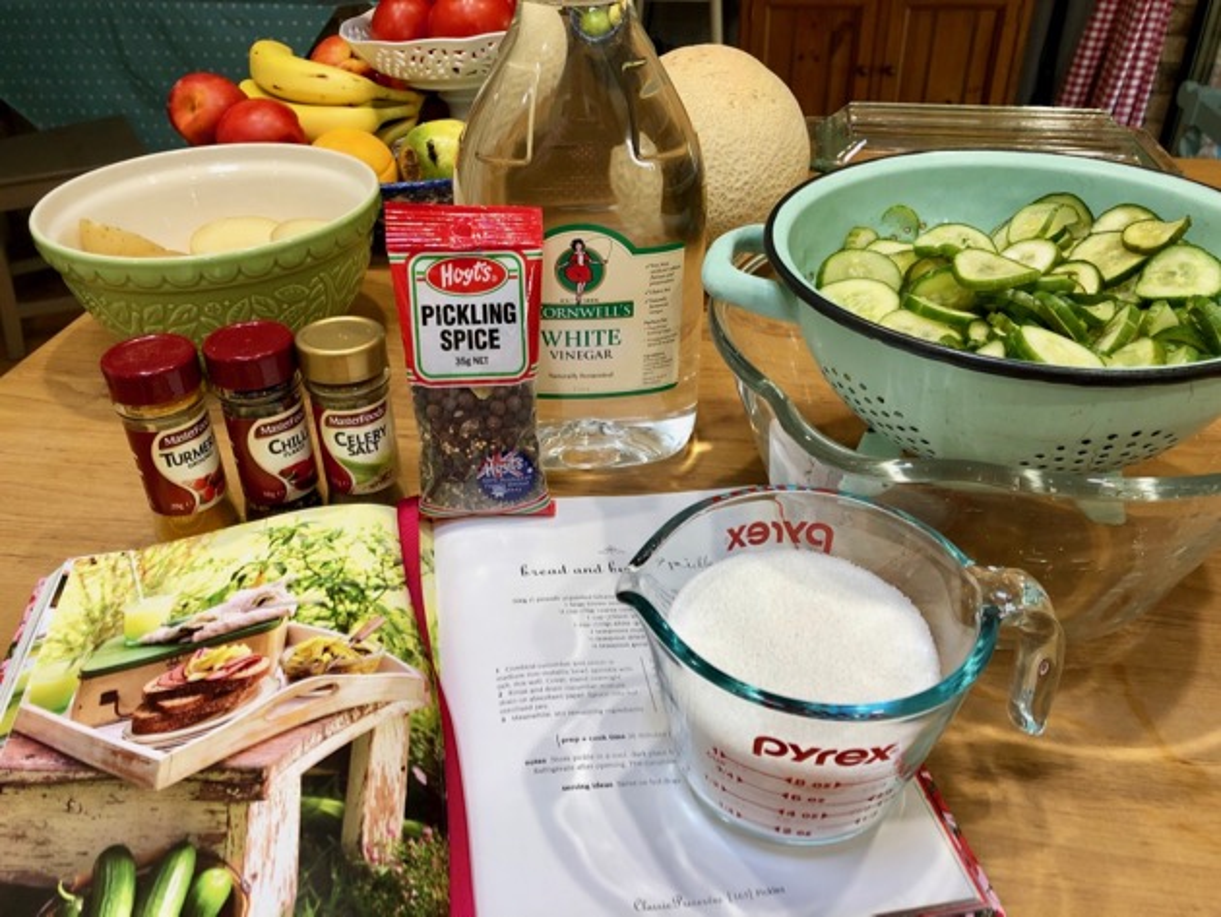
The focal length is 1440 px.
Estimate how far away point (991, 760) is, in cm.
67.2
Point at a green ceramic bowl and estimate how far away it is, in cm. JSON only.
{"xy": [216, 276], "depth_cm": 85.5}
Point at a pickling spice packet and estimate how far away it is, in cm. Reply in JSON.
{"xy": [471, 353], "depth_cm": 76.0}
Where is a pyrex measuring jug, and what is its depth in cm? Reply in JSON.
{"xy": [818, 735], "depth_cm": 58.9}
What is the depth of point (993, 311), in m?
0.737
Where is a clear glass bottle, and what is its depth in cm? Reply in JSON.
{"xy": [169, 433], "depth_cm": 74.1}
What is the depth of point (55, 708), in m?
0.656
